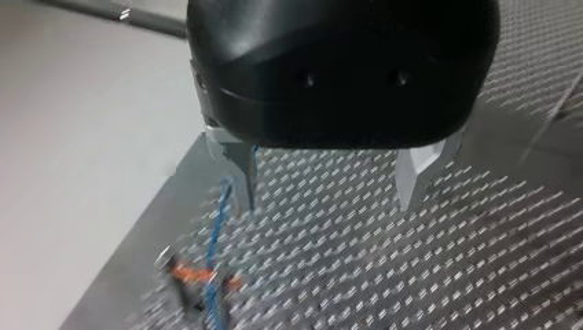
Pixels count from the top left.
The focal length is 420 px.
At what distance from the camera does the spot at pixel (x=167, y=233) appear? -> 39.6 cm
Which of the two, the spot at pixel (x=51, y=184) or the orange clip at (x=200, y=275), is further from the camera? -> the spot at pixel (x=51, y=184)
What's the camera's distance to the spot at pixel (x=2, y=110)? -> 52.6 cm
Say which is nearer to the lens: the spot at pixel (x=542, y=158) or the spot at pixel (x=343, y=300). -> the spot at pixel (x=343, y=300)
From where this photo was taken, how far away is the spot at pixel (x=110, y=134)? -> 50.7 cm
